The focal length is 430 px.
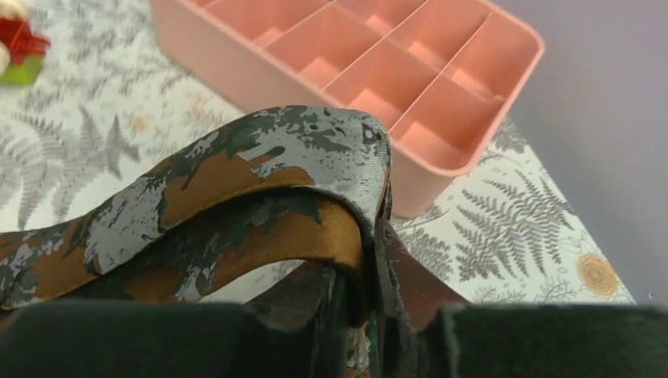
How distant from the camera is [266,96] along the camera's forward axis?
0.341m

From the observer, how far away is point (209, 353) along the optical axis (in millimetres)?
33

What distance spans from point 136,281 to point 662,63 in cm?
41.5

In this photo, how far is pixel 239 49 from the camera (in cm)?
31.7

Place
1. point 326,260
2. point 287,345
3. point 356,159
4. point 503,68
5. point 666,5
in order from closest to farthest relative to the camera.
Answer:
1. point 287,345
2. point 326,260
3. point 356,159
4. point 666,5
5. point 503,68

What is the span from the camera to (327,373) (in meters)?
0.067

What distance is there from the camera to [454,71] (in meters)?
0.441

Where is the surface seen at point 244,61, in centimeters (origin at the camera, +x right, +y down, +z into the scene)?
(-6.7, -9.6, 32.5)

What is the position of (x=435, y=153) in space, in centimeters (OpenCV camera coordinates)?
(9.6, -3.3, 39.9)

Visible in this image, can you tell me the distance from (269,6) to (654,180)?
38.8 cm

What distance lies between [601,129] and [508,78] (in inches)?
4.08

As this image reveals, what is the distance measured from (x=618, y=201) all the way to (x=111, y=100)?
0.464 metres

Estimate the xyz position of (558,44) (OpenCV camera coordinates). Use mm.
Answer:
(232, -149, 422)

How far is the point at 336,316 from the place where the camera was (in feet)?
0.274

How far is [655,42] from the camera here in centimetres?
34.0

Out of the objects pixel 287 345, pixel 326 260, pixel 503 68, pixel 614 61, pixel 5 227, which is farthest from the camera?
pixel 503 68

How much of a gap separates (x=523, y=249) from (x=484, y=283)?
2.24 inches

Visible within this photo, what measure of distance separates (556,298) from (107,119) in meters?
0.393

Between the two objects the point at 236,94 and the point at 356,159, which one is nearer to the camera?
the point at 356,159

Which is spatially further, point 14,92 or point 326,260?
point 14,92

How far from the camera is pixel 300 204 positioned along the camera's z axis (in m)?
0.119

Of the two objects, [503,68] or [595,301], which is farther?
[503,68]

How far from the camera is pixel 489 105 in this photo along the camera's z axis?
35.5cm
